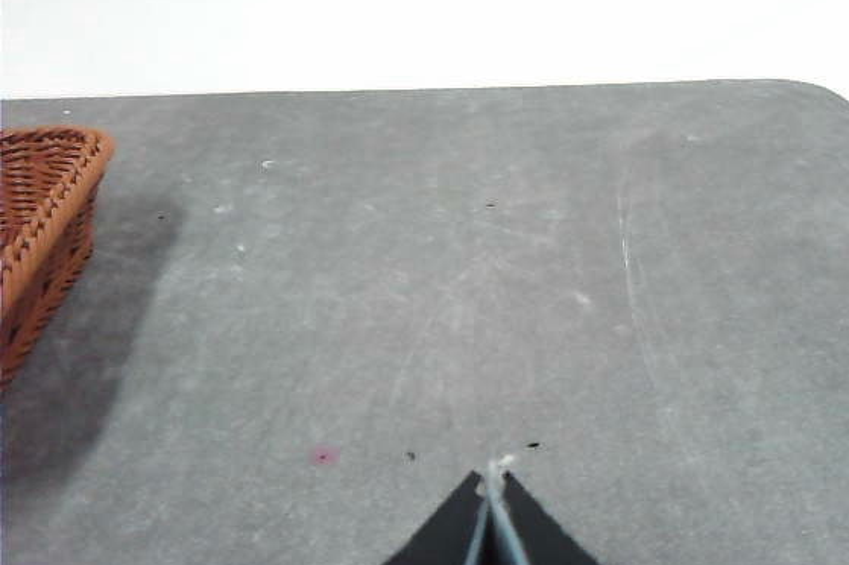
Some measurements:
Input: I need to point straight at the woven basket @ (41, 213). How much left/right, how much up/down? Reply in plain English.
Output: To aim the arm at the woven basket @ (41, 213), jog it 21.8 cm left and 1.6 cm up.
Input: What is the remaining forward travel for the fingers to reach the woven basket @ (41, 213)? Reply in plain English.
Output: To be level with the woven basket @ (41, 213), the gripper must still advance 21.7 cm.
